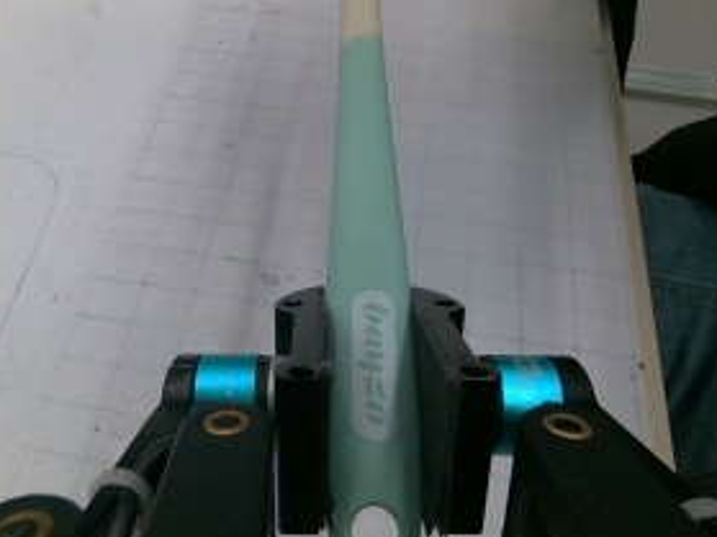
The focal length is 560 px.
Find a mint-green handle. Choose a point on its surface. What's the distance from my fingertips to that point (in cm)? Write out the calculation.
Where the fingertips would meet: pixel (358, 343), depth ≈ 11.4 cm
Mint-green handle: pixel (373, 417), depth ≈ 9.2 cm
Forward = object depth - fingertip depth = 9.2 - 11.4 = -2.2 cm
Right of the fingertips ≈ 0.1 cm
Down from the fingertips ≈ 1.1 cm
Distance = √(forward² + right² + down²) = √((-2.2)² + 0.1² + 1.1²) = 2.5 cm
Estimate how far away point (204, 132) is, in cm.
29.2
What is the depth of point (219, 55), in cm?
32.0
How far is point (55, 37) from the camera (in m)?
0.329
